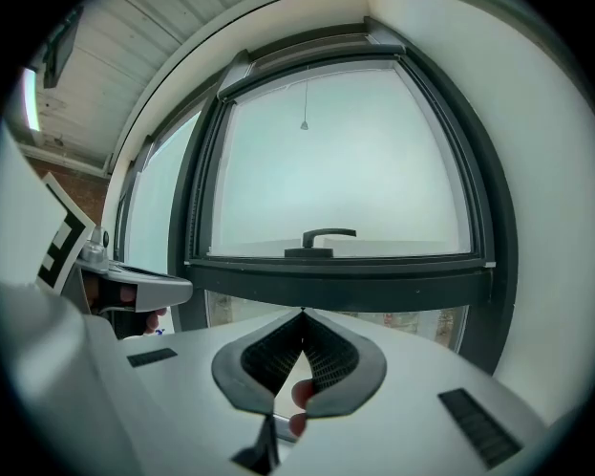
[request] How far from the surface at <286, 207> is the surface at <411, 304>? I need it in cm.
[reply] approx. 38.1 cm
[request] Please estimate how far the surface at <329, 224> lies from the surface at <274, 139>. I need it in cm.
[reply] approx. 36.7 cm
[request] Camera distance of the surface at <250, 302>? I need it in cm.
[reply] approx. 43.5 cm
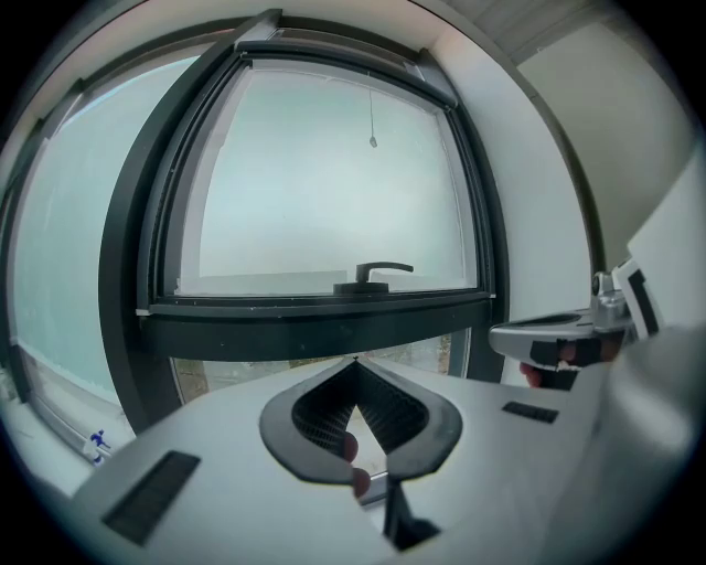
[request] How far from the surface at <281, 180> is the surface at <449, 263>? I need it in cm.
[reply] approx. 52.0 cm
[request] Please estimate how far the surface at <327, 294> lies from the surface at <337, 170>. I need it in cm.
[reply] approx. 30.2 cm
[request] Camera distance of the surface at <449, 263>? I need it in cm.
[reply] approx. 48.6 cm
